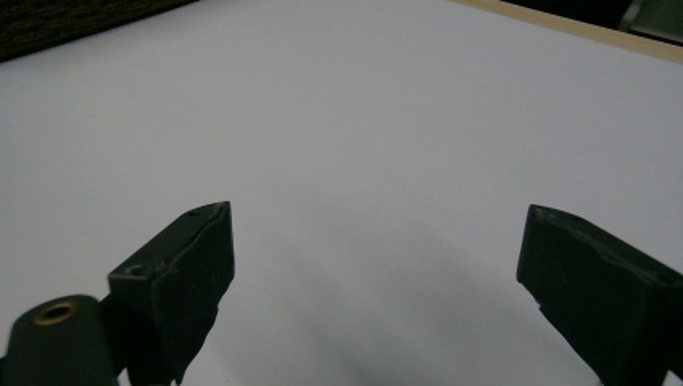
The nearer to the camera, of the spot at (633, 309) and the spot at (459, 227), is the spot at (633, 309).
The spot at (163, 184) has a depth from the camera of 0.22 m.
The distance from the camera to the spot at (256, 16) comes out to 0.38 m.
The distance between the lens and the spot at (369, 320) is 0.16 m.
